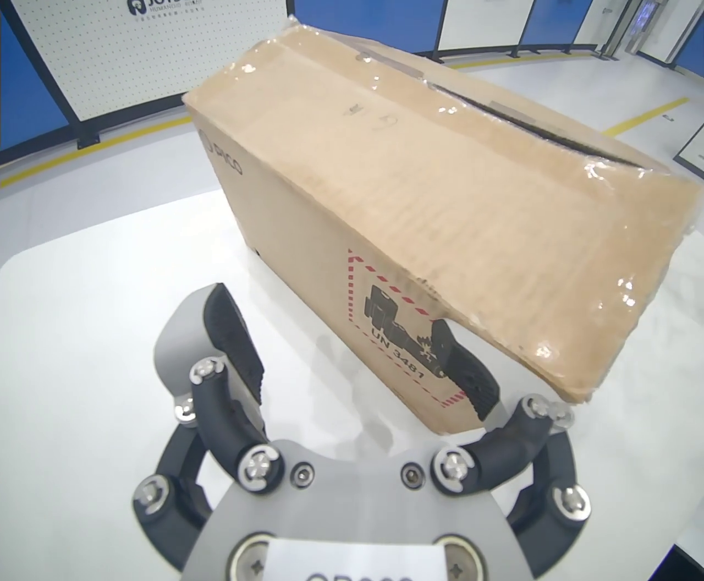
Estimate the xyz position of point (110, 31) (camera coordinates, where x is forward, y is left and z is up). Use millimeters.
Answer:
(1236, 1354, 1409)

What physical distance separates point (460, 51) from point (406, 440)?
352.4 centimetres

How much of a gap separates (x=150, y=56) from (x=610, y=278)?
2338mm

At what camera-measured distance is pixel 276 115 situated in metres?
0.161

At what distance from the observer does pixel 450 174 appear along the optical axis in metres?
0.130

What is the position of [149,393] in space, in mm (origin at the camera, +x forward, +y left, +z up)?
(229, 190, -93)

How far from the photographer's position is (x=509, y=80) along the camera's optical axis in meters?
2.368

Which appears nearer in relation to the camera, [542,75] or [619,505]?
[619,505]

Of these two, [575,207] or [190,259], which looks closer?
[575,207]

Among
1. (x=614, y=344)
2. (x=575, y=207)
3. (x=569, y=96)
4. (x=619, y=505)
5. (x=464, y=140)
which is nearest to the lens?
(x=614, y=344)

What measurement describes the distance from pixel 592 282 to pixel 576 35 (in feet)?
17.063

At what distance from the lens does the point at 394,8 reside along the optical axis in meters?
1.917

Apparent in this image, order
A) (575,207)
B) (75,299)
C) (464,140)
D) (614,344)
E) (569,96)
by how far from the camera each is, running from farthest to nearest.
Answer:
(569,96) > (75,299) > (464,140) > (575,207) > (614,344)

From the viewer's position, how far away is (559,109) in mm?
2092

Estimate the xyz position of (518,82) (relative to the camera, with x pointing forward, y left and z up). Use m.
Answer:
(2.365, -1.532, 1.996)

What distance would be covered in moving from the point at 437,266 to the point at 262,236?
188mm

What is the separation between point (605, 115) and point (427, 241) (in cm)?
334.2

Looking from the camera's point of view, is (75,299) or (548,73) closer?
(75,299)

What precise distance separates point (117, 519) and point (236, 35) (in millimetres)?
2374

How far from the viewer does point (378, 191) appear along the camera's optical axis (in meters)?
0.130

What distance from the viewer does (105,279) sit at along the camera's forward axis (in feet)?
0.946

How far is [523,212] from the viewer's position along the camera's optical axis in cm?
11.7

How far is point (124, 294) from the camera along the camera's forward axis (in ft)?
0.918
